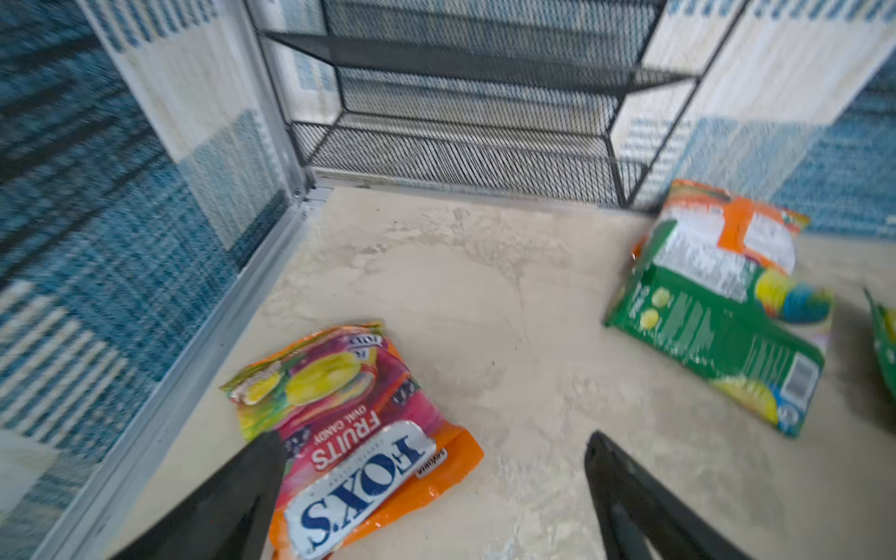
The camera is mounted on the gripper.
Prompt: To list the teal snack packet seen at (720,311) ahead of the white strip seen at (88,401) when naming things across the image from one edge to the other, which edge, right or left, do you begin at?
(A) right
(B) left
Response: (A) right

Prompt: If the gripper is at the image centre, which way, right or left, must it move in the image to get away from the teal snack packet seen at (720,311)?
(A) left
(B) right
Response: (A) left

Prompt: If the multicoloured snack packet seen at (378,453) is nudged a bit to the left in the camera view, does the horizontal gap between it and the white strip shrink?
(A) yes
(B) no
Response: (A) yes

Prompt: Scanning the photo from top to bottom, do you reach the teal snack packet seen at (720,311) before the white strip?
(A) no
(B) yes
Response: (B) yes

